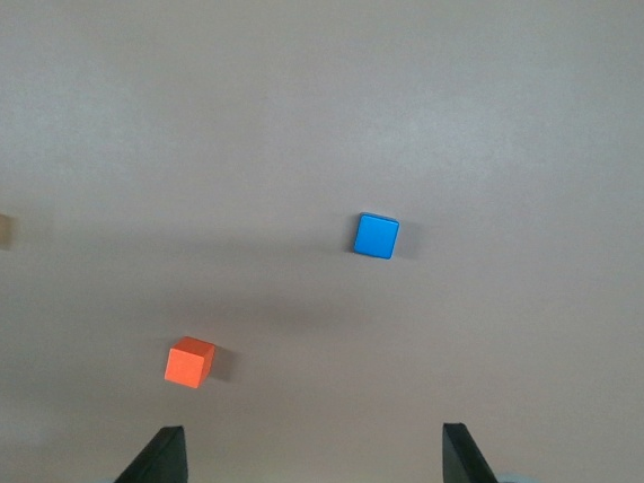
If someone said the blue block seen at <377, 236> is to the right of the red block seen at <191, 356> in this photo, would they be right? yes
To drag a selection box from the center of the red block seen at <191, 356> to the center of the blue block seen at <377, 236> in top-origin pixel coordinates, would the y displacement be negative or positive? negative
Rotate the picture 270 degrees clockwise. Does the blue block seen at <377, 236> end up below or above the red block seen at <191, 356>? above
